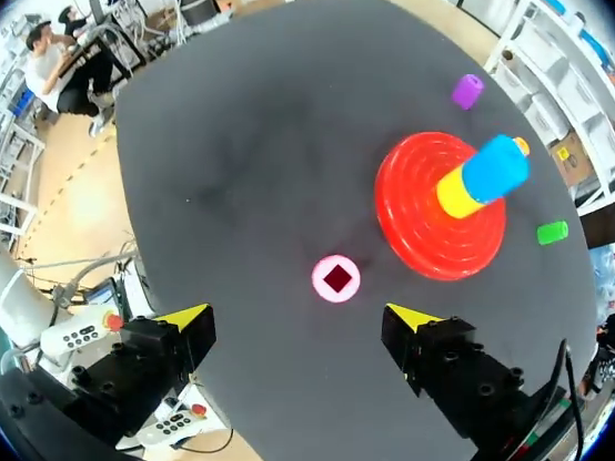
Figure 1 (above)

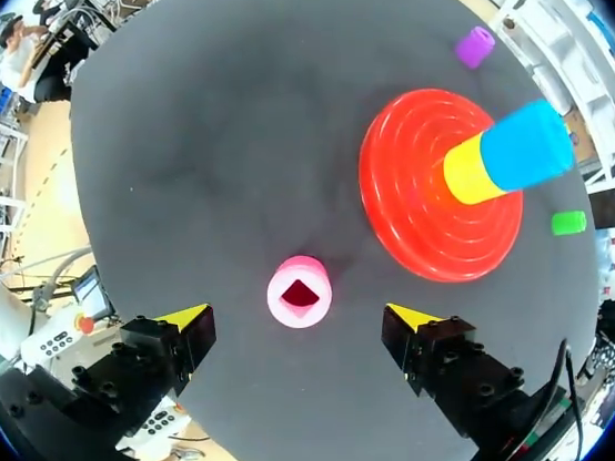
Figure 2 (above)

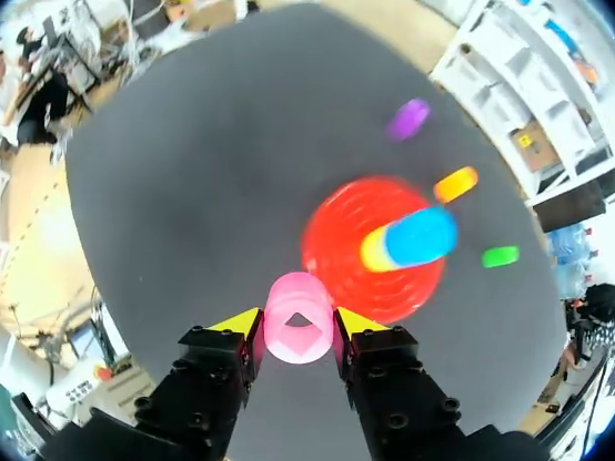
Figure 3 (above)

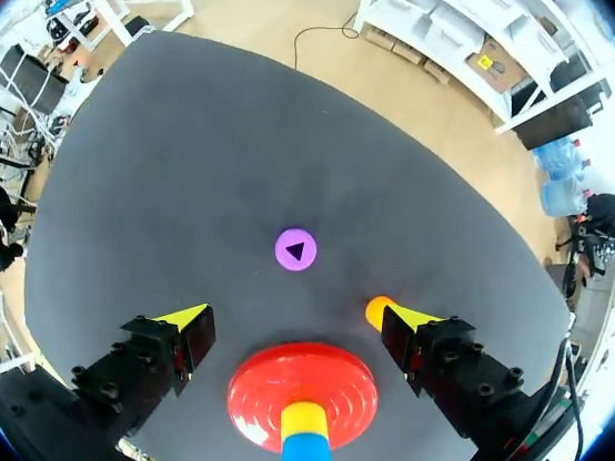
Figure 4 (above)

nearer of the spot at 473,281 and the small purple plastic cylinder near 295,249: the small purple plastic cylinder near 295,249
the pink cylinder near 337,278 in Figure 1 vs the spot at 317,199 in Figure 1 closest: the pink cylinder near 337,278 in Figure 1
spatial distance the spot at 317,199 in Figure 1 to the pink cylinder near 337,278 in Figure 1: 0.099 meters
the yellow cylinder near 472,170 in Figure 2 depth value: 0.121 meters
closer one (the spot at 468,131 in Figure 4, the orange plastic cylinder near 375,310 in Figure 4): the orange plastic cylinder near 375,310 in Figure 4
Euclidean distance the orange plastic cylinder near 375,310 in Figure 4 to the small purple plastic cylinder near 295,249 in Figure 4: 0.107 meters
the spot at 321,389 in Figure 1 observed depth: 0.202 meters
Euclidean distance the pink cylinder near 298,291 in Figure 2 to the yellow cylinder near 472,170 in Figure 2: 0.132 meters
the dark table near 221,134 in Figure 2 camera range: 0.180 meters
